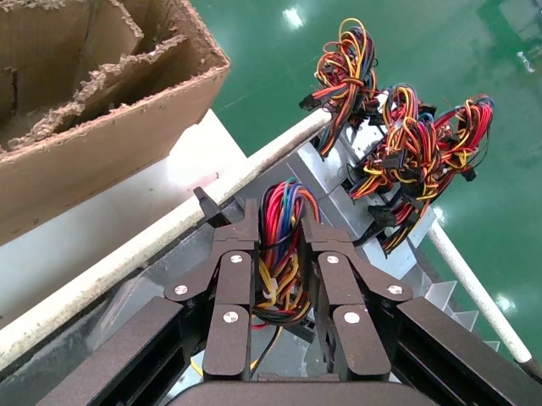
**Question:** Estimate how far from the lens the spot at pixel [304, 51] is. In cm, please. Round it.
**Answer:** Its depth is about 202 centimeters.

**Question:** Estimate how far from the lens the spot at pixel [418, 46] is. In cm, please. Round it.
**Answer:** It's 269 centimeters away.

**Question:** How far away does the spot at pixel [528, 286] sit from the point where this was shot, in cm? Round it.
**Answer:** Roughly 244 centimeters from the viewpoint.

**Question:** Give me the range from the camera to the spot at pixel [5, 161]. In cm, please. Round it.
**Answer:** Depth: 30 centimeters.

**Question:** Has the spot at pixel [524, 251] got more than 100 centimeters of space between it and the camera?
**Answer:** Yes.

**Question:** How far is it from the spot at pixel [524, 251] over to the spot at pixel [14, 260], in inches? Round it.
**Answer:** Roughly 115 inches.

